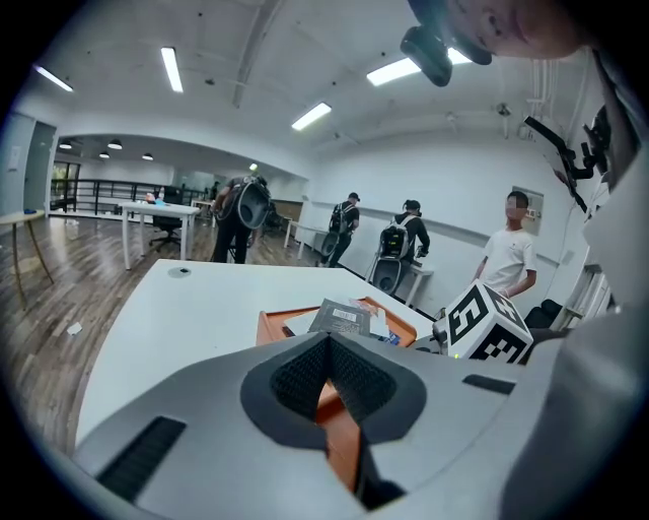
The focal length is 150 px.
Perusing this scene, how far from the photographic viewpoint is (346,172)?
344.7 cm

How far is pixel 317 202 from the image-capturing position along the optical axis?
4.30 metres

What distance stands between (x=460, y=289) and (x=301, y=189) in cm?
497.0

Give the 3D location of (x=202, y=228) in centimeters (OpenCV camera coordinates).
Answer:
(-327.2, -78.7, 334.9)

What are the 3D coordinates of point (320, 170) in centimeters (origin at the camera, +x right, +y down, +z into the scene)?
(-17.5, -261.1, 419.7)

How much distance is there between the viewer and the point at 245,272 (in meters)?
0.46

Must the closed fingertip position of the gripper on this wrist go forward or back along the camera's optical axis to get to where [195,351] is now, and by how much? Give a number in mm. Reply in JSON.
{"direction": "forward", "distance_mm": 55}

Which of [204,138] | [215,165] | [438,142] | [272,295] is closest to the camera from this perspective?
[272,295]

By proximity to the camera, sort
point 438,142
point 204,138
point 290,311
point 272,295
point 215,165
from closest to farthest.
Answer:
1. point 290,311
2. point 272,295
3. point 438,142
4. point 204,138
5. point 215,165

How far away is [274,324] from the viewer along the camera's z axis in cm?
19.2

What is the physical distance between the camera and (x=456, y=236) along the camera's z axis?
1.84m

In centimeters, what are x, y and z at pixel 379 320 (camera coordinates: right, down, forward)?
(8.5, 10.0, 22.9)

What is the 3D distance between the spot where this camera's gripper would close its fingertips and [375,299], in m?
0.49

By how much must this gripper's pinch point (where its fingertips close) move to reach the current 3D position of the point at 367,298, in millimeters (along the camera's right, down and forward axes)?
(85, 38, 227)

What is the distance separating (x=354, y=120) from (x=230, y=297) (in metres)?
3.70

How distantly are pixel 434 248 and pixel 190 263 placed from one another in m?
2.71

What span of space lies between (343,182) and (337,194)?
33.6 cm

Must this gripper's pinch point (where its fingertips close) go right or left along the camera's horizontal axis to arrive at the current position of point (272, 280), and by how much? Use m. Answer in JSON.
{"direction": "left", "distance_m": 0.180}

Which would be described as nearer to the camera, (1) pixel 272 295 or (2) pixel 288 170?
(1) pixel 272 295

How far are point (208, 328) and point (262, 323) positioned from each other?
0.13m

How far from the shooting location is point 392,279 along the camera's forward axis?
162.8cm

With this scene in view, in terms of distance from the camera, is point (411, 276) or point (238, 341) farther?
point (411, 276)

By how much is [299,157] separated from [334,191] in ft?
4.98

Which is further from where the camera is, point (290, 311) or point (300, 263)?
point (300, 263)

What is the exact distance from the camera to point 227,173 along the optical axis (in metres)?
3.97

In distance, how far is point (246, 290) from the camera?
370 mm

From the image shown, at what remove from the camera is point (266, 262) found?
2564mm
